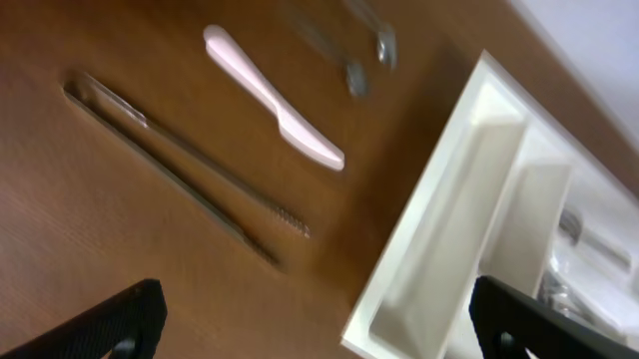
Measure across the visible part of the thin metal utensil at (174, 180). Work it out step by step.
Actual size ≈ 22.1 cm
Opposite edges: (63, 83), (269, 263)
Apparent size = √((269 - 63)² + (263 - 83)²) = 274 px
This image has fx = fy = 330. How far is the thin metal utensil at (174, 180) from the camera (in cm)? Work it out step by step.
Distance from the camera = focal length · actual size / apparent size = 330 · 22.1 / 274 = 26.6 cm
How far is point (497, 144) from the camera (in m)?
0.392
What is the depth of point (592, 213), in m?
0.429
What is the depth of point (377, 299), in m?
0.266
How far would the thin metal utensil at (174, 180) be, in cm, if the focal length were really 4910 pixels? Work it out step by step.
Distance from the camera = focal length · actual size / apparent size = 4910 · 22.1 / 274 = 396.0 cm
